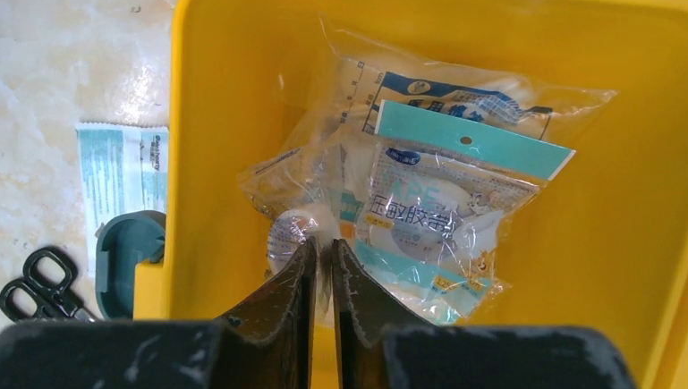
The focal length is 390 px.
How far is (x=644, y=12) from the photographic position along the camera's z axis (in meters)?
0.105

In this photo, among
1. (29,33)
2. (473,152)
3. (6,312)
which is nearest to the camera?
(473,152)

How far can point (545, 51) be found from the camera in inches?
5.37

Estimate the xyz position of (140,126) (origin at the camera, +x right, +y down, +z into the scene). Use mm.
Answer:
(-127, -42, 237)

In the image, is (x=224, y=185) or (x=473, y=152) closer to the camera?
(x=224, y=185)

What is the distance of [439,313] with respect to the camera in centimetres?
18.5

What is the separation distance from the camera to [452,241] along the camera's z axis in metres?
0.177

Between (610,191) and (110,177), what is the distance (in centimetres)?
26.7

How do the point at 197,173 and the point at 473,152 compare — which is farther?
the point at 473,152

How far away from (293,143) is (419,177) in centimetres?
6.5

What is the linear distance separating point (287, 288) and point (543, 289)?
0.135 m

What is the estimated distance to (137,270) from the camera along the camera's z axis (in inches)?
4.68

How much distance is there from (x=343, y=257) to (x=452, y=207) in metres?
0.076

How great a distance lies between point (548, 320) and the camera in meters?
0.171

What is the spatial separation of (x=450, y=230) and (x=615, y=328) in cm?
6.9

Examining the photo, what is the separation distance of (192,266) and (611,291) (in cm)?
14.6

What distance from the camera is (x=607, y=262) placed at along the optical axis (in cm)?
14.2

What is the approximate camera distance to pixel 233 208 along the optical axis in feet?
0.511

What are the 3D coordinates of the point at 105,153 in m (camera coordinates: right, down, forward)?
(-0.152, -0.026, 0.240)

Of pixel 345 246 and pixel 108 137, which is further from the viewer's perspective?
pixel 108 137

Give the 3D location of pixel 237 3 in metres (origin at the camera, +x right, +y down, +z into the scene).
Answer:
(-0.033, -0.059, 0.117)

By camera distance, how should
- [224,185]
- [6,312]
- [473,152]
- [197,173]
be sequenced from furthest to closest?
[6,312], [473,152], [224,185], [197,173]

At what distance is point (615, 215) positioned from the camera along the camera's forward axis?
140 millimetres
